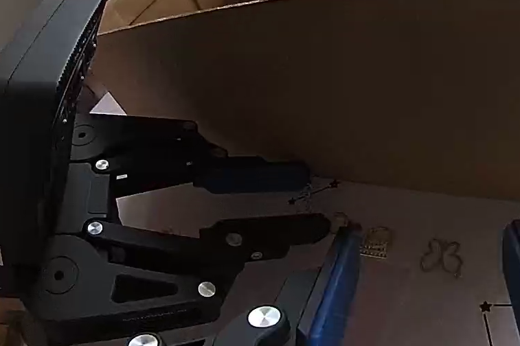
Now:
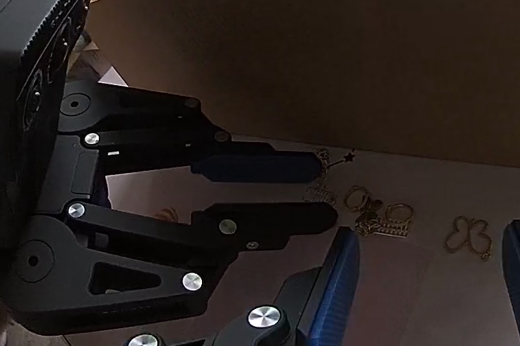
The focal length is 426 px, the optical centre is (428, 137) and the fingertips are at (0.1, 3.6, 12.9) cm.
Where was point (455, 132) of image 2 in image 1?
[428, 163]
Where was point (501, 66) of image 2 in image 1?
[463, 106]
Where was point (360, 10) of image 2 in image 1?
[334, 57]
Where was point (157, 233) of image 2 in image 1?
[169, 246]
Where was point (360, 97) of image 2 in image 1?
[339, 132]
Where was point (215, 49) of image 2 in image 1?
[207, 86]
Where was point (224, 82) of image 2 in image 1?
[216, 115]
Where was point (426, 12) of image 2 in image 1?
[393, 60]
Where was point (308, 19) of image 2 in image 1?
[289, 64]
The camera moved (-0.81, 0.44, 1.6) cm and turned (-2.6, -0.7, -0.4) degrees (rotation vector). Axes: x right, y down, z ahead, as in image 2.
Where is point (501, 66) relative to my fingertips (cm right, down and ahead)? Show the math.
In image 1: (463, 106)
Lens distortion: small
With the camera's turn undone = (463, 106) rotated by (2.6, 0.7, 0.4) degrees = (469, 87)
Disparity in x = 469 − 501 = -32 px
Pixels from centre = 469 − 428 = 41 px
Depth = (focal length × move right − pixels from centre × move ahead) ÷ disparity = (426 × (-0.81) − 41 × 1.6) ÷ (-32) = (-345.06 − 65.6) ÷ (-32) = -410.66 ÷ (-32) = 12.8 cm
Right of the camera = (x − centre x) × depth ÷ focal length = (501 − 428) × 12.8 ÷ 426 = 2.2 cm
Down from the camera = (y − centre y) × depth ÷ focal length = (66 − 137) × 12.8 ÷ 426 = -2.1 cm
From the fingertips = (right, down, depth) − fingertips = (2.2, -2.1, 12.8) − (0.1, 3.6, 12.9) = (2.1, -5.7, -0.1) cm
If I closed now, would that point be between the fingertips? no
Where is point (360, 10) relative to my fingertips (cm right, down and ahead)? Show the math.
In image 1: (334, 57)
Lens distortion: too large to triangulate
Estimated depth ≈ 12.9 cm
Right of the camera ≈ -2.1 cm
Down from the camera ≈ -4.0 cm
From the fingertips = (right, down, depth) − fingertips = (-2.1, -4.0, 12.9) − (0.1, 3.6, 12.9) = (-2.2, -7.6, 0.0) cm
If I closed now, would that point be between the fingertips? no
